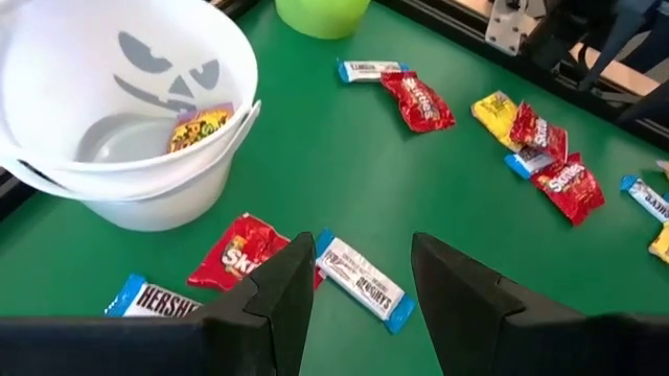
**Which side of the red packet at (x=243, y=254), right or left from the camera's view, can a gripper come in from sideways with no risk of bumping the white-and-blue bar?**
Left.

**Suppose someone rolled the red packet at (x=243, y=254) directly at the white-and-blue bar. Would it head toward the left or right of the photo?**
Right.

